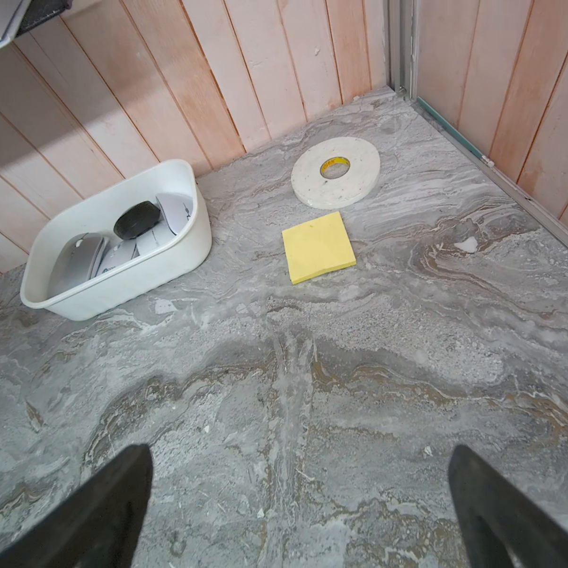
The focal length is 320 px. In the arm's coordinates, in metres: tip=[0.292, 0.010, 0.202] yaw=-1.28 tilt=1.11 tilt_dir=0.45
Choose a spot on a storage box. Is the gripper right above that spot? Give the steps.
Storage box: at (148, 270)
Going straight down, the gripper lands at: (375, 499)
Gap right in the image: about -0.244 m
Gap up in the image: about 0.223 m
Image right, in the arm's axes = (cos(yaw), sin(yaw)) = (cos(-1.28), sin(-1.28)) = (0.287, -0.958)
Image up, in the arm's axes = (-sin(yaw), cos(yaw)) = (0.958, 0.287)
Move = gap right * image right + gap up * image up = -0.244 * (0.287, -0.958) + 0.223 * (0.958, 0.287) = (0.144, 0.298) m
New position = tip + move = (0.292, 0.010) + (0.144, 0.298) = (0.436, 0.308) m
Length of the move = sqrt(0.144^2 + 0.298^2) = 0.331 m
Lined up (within 0.02 m)? 0.331 >= 0.02, so no
